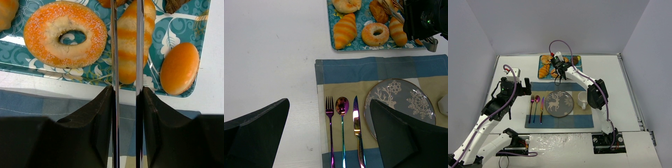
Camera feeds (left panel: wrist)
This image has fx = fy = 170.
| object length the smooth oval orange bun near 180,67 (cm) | 8.3 |
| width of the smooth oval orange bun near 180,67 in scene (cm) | 5.5 |
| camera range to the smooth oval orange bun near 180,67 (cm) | 24.3 |
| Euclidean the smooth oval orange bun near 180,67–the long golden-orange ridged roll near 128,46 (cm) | 8.4 |
